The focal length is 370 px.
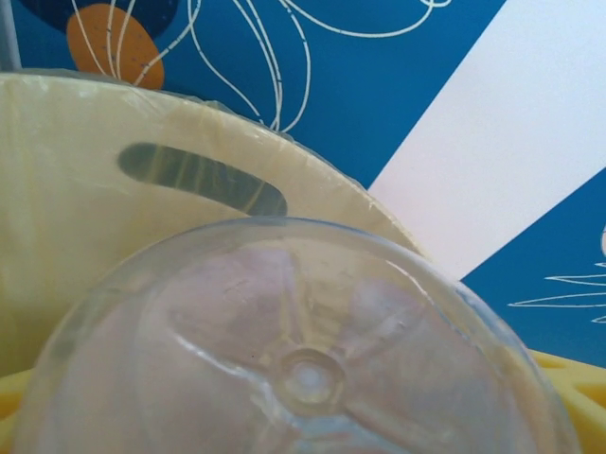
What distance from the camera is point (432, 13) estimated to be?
19.2cm

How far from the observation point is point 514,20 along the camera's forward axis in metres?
0.188

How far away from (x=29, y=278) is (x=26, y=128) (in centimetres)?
8.2

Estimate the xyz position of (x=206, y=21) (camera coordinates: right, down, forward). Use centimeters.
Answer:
(-5.5, -11.7, 21.0)

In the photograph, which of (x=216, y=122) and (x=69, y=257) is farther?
(x=69, y=257)

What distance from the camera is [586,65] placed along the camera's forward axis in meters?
0.198

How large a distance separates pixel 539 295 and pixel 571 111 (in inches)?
7.31

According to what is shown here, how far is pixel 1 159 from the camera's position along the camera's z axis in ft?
0.512

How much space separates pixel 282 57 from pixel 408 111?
0.274ft

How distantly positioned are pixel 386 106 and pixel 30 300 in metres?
0.229

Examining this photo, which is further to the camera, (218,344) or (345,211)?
(345,211)

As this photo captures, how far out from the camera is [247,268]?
0.127 m

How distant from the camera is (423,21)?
7.66 inches

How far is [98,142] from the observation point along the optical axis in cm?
17.2

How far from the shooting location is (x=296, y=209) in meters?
0.198

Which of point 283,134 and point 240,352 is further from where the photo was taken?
point 283,134

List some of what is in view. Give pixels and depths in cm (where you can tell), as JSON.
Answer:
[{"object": "clear plastic bottle", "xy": [303, 359]}, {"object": "pale yellow round plastic bin", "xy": [96, 247], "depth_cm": 20.6}]

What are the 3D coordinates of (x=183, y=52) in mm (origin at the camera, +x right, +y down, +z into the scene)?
(-73, -106, 224)
